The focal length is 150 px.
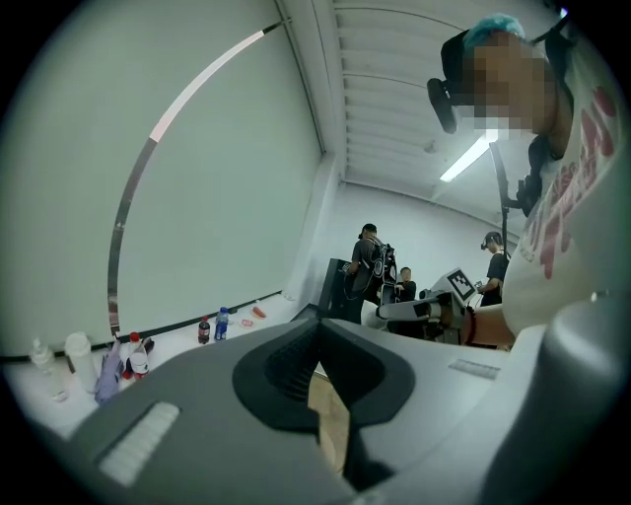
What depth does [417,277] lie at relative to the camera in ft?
8.683

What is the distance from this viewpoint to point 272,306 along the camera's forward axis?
1.501 meters

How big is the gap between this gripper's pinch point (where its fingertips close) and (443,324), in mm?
236

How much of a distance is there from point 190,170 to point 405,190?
3409 mm

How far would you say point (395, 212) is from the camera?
285.4 cm

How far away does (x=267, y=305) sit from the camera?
148.2cm

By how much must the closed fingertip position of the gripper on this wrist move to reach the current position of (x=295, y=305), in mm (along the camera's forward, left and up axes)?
(1815, 308, -696)

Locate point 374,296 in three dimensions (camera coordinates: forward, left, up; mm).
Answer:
(1543, -624, -514)

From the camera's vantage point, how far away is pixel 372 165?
2.533 meters

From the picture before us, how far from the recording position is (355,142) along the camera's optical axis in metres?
2.089

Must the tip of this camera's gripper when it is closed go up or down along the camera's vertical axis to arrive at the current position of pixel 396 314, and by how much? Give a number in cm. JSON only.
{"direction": "down", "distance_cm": 4.9}

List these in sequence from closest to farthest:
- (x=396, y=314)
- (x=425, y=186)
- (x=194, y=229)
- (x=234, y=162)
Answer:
(x=396, y=314) → (x=194, y=229) → (x=234, y=162) → (x=425, y=186)

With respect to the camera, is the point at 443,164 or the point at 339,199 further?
the point at 339,199

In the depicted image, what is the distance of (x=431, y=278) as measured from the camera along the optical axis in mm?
2587

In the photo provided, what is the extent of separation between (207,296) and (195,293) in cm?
9.2

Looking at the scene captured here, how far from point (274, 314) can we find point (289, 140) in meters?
1.606

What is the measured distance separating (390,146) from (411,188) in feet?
3.923

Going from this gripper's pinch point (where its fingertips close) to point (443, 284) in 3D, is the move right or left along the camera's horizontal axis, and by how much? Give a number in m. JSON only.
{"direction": "right", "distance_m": 0.212}

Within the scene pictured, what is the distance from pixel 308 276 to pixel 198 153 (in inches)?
77.38

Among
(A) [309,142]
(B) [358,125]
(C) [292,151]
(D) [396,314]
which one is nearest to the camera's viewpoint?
(D) [396,314]

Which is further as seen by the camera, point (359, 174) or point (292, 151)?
point (359, 174)

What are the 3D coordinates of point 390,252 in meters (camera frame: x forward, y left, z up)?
(1.482, -0.776, -0.023)

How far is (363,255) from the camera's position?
1650mm

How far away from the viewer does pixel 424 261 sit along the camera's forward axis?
2654 mm

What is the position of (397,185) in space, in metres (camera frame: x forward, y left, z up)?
(2.771, -1.687, 1.348)

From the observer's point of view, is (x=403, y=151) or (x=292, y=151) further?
(x=403, y=151)

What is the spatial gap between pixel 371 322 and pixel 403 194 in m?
3.435
